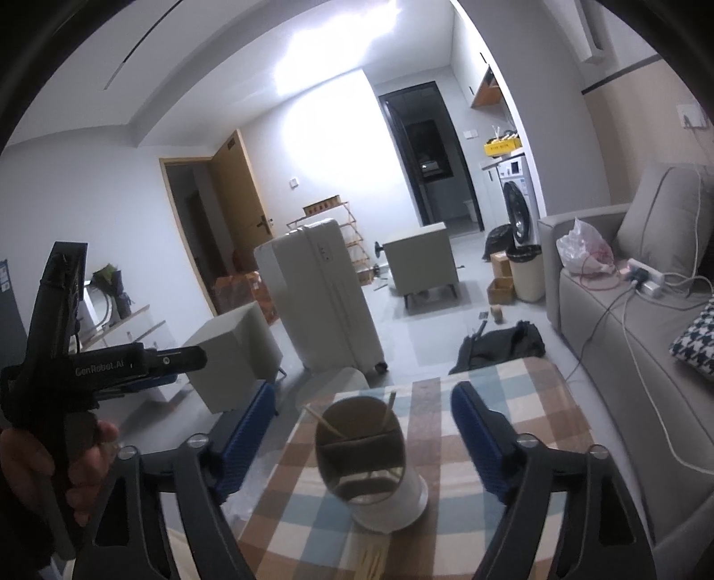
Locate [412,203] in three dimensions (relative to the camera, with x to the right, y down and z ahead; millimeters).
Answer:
(493, -1107, 2675)

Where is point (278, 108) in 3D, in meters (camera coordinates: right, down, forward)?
(-0.981, -2.309, 2.411)

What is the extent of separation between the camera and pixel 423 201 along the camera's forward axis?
10.103 ft

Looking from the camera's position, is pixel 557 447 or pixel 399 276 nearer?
pixel 557 447

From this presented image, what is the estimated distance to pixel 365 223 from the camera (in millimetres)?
2815

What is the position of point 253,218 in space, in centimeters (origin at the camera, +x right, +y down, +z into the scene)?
(-118.4, -98.1, 264.8)

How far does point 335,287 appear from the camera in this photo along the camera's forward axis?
42.05 inches

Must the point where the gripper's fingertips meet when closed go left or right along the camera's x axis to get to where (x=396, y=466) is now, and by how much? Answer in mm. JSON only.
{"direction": "right", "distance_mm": 39}

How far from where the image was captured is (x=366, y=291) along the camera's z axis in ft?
8.473

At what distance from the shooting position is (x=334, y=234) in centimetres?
104.3

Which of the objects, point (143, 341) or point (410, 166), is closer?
point (143, 341)

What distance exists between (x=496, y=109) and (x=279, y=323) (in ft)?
11.589

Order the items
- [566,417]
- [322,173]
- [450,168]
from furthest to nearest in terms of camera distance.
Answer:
1. [450,168]
2. [322,173]
3. [566,417]

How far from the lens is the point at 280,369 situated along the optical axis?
158.4 centimetres

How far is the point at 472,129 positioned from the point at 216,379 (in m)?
3.517

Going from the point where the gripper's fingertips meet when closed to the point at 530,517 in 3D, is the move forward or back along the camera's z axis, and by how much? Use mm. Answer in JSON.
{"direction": "back", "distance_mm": 82}

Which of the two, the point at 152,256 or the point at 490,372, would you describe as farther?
the point at 152,256

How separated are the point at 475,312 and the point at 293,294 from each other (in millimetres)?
1056

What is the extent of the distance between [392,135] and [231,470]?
310.2 centimetres

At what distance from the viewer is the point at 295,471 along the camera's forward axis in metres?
0.450

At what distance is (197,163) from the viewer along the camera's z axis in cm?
274.3

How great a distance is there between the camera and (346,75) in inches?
85.10

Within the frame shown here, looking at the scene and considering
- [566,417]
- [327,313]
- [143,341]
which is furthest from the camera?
[143,341]

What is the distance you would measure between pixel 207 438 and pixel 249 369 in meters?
1.123

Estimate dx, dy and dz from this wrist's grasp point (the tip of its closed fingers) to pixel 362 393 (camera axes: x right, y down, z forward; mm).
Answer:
(-6, 157, 493)

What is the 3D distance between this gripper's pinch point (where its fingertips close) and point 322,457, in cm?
23.9

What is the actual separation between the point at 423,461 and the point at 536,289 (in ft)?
4.365
